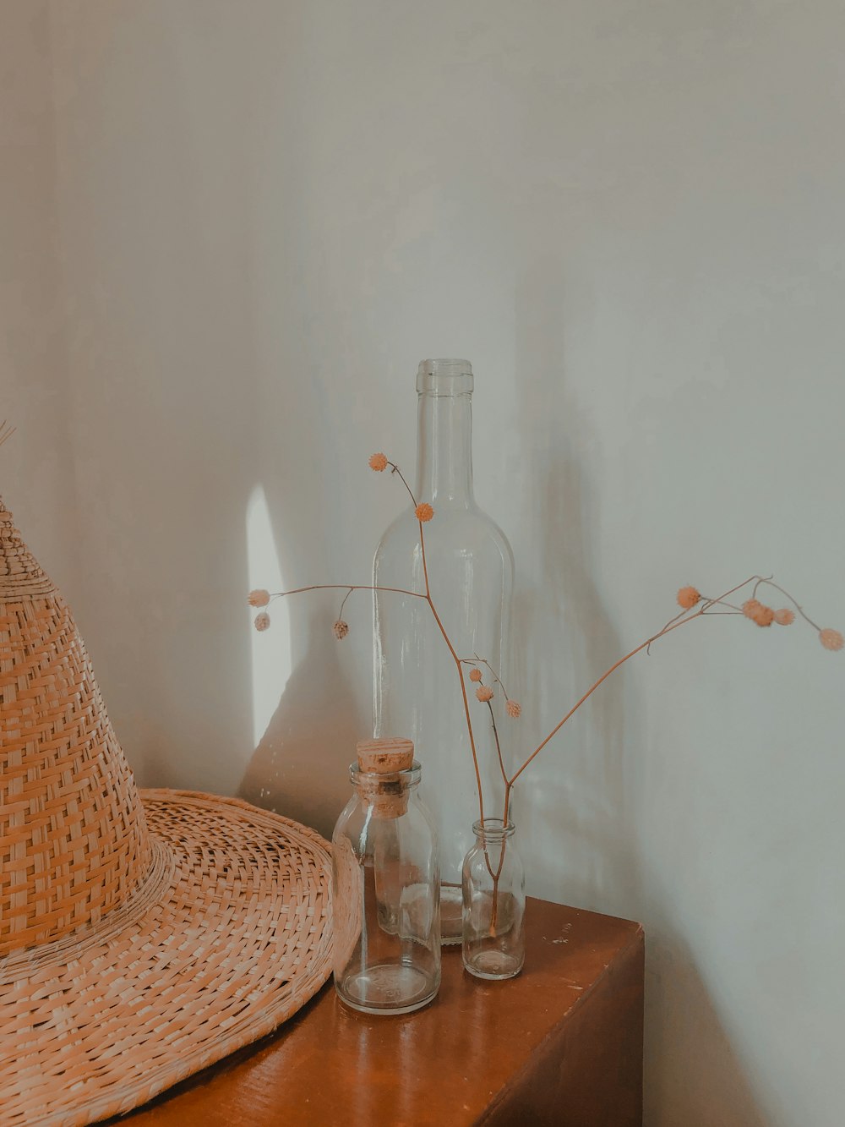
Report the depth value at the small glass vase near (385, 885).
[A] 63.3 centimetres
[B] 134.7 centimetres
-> [A] 63.3 centimetres
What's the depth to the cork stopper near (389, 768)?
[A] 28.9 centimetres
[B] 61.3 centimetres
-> [B] 61.3 centimetres
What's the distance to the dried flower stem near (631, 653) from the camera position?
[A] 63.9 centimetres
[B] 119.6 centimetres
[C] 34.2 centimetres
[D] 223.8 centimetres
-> [A] 63.9 centimetres
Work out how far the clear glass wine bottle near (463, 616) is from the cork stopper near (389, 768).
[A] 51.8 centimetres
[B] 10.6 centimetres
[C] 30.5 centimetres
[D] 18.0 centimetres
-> [B] 10.6 centimetres
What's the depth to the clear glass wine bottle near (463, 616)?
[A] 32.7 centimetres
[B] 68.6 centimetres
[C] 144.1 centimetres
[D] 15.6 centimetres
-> [B] 68.6 centimetres
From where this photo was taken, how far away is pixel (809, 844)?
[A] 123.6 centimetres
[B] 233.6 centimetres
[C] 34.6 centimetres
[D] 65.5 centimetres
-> [D] 65.5 centimetres
